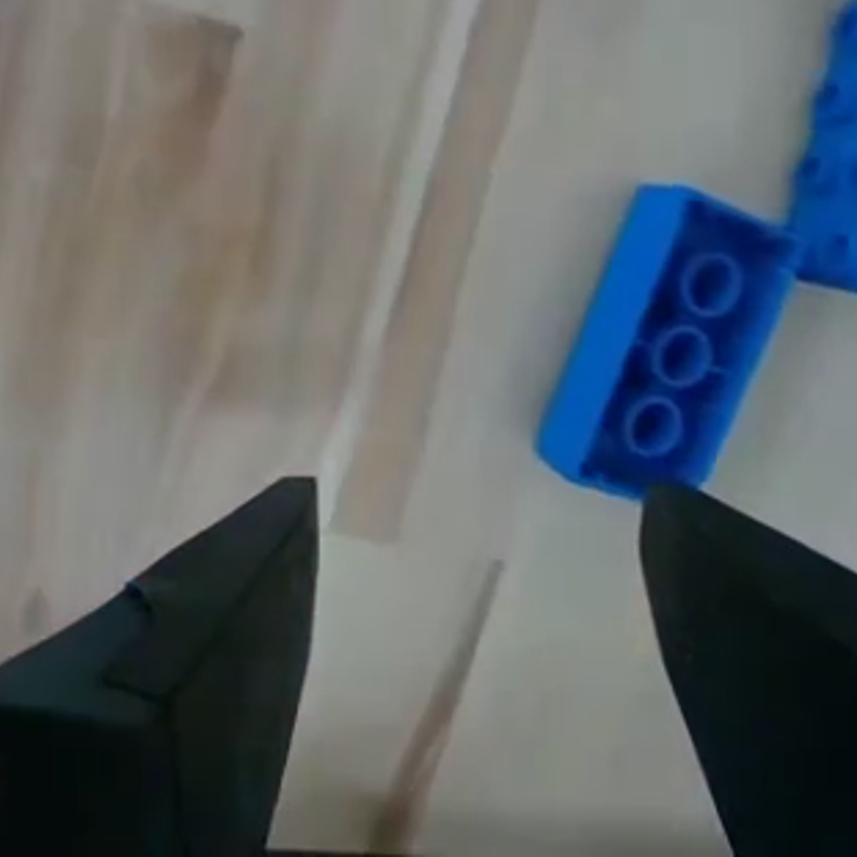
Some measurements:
The physical width of the blue block at (698, 274) comes out to four centimetres.
In this image, the depth of the blue block at (698, 274) is roughly nineteen centimetres.
The longest side of the blue block at (698, 274) is approximately seven centimetres.
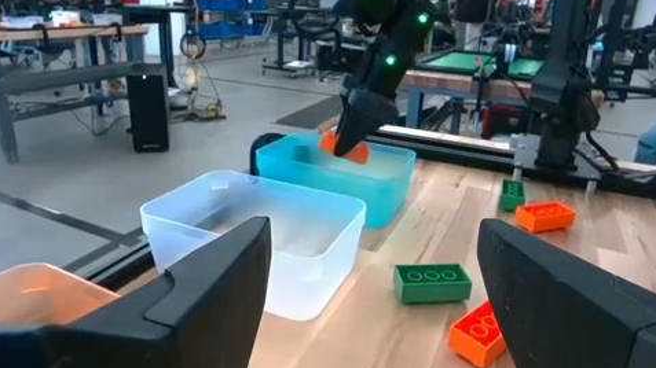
The physical width of the green block at (429, 283) comes out to three centimetres.
In this image, the depth of the green block at (429, 283) is roughly thirty-nine centimetres.
The longest side of the green block at (429, 283) is approximately seven centimetres.
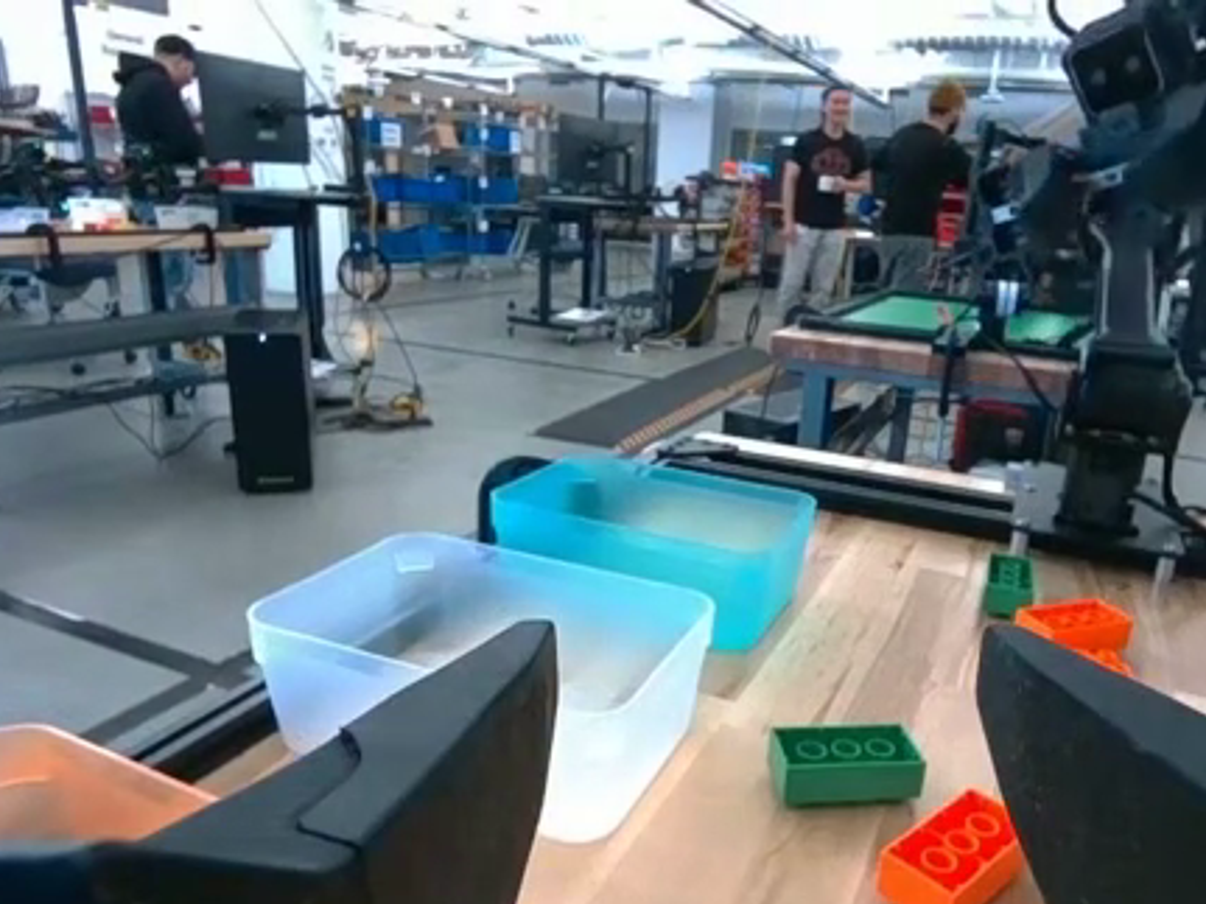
In this image, the depth of the green block at (843, 765) is roughly thirty-nine centimetres.
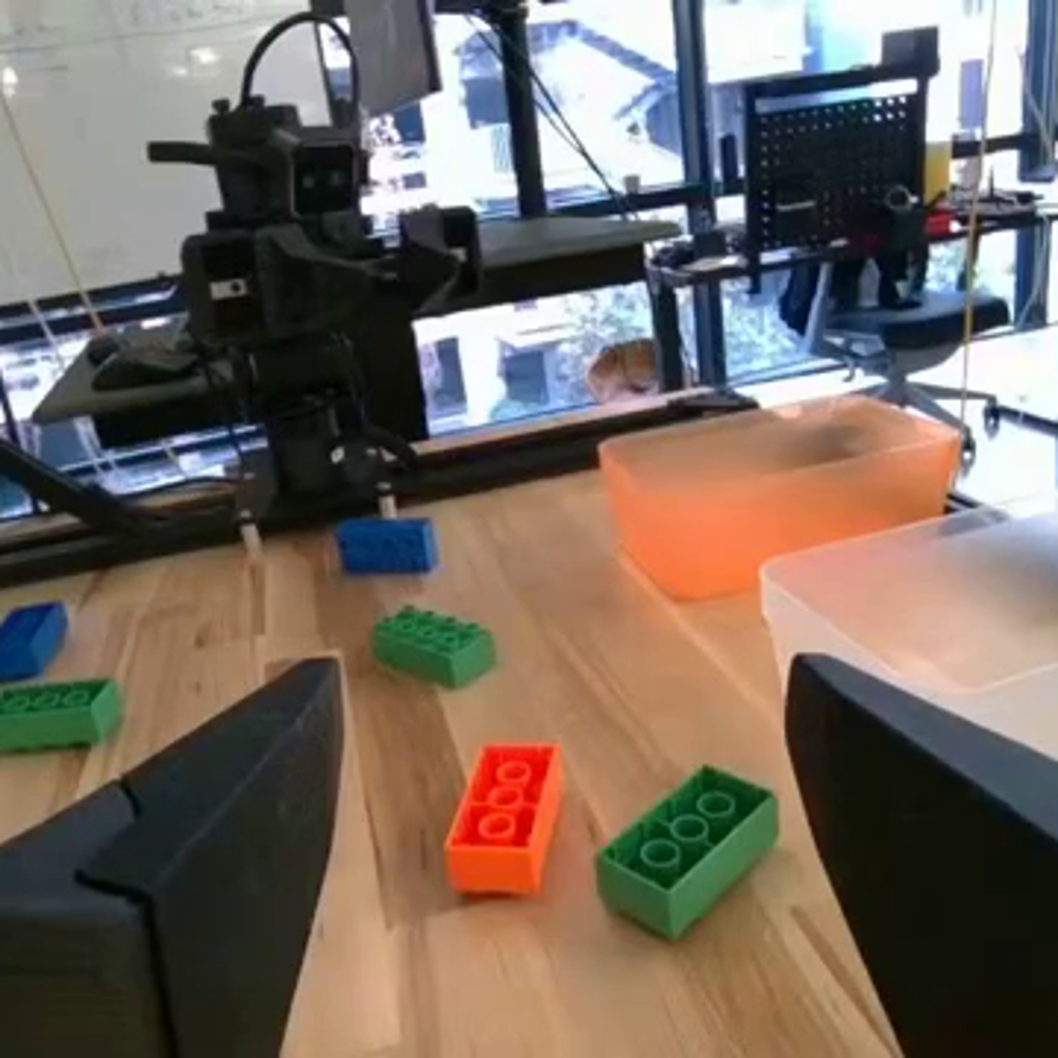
In this image, the depth of the red-orange block at (504, 818) is roughly thirty-five centimetres.
